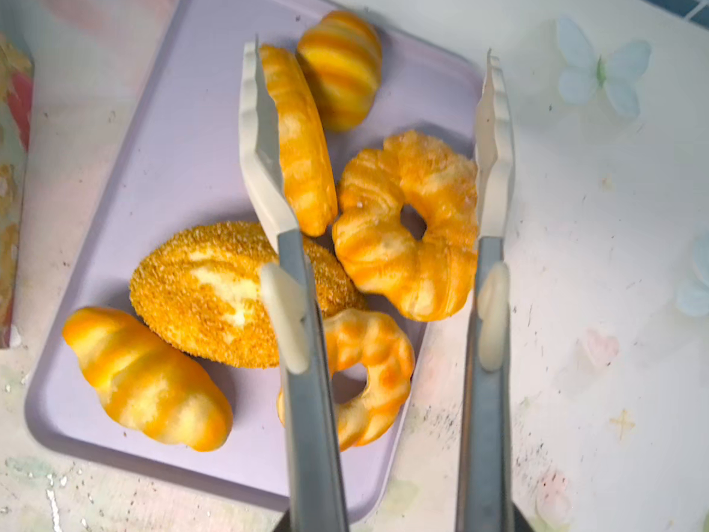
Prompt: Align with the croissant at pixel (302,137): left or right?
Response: left

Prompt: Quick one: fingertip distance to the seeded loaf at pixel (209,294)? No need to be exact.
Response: 22 centimetres

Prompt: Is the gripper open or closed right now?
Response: It is open.

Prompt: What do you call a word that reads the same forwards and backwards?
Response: It is called a palindrome.

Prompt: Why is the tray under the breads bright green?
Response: The tray isn't green; it's light purple.

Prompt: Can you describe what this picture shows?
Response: Metal tongs with pale tips reach over a light purple tray holding several golden-brown breads and ring-shaped pastries, on a pale surface decorated with butterflies and hearts.

